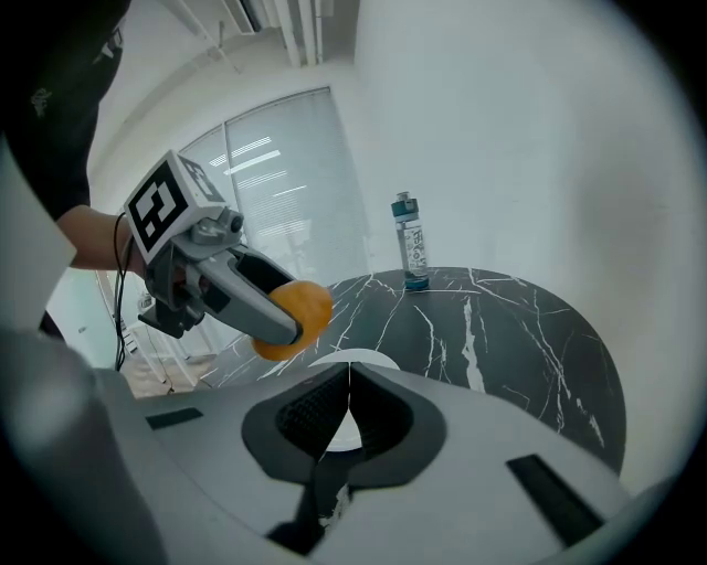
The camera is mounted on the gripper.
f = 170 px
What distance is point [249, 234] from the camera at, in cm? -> Approx. 136.7 cm.
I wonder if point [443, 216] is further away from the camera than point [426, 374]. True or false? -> True.
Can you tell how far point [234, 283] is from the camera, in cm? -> Approx. 10.5 cm.
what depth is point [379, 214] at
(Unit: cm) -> Approx. 133.9 cm.
